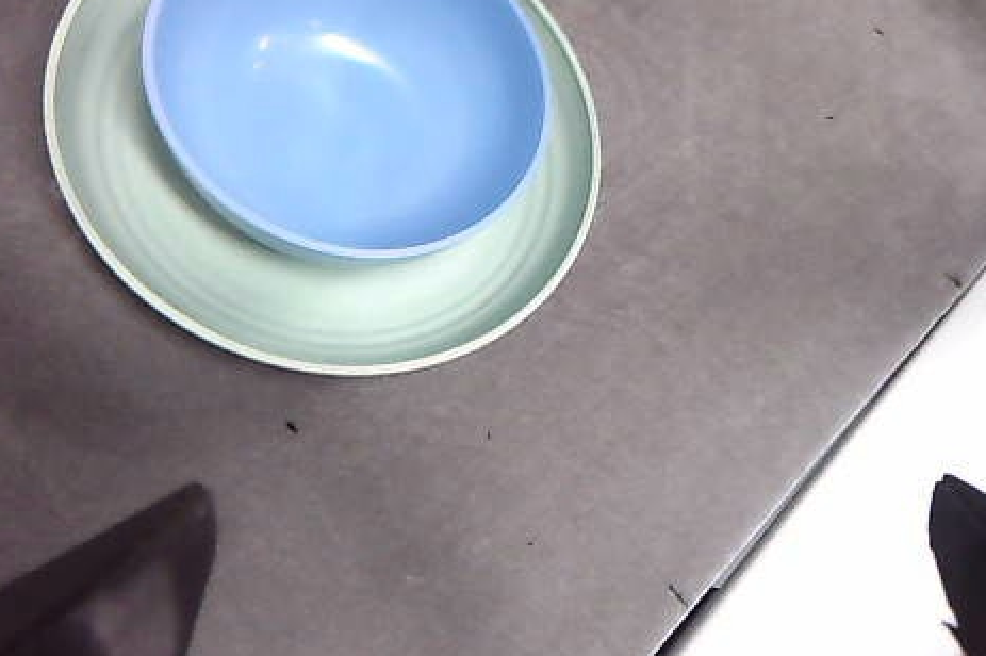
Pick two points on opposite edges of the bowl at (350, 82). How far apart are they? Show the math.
Physical size ≈ 15.5 cm
Opposite edges: (145, 79), (548, 79)
Size in the image = 548 - 145 = 403 px
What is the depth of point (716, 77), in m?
0.500
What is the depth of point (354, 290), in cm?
38.0
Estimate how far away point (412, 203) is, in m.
0.402
